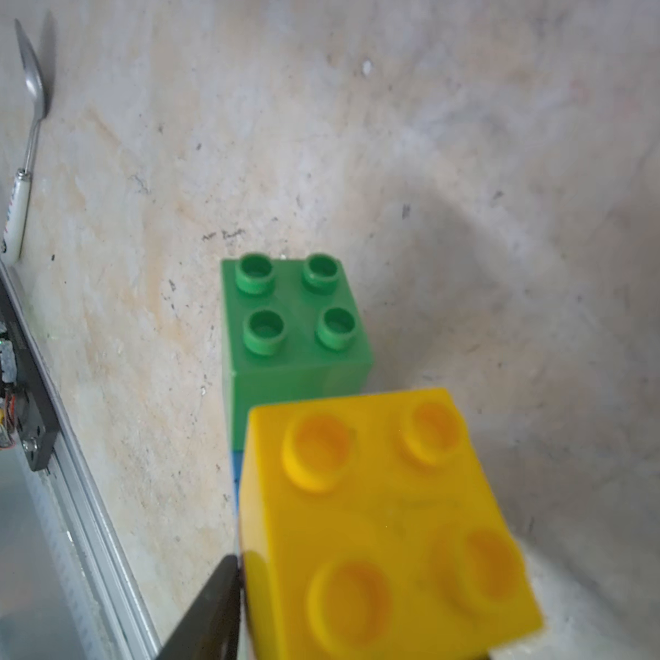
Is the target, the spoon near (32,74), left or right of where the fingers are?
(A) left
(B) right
A
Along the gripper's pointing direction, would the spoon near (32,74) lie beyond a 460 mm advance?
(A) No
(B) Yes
A
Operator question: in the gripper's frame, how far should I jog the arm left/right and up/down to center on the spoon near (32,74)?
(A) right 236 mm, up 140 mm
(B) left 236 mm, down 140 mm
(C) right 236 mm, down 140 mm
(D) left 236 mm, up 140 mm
D
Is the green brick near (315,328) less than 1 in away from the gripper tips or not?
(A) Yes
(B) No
B
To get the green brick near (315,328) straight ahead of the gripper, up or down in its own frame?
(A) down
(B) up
B
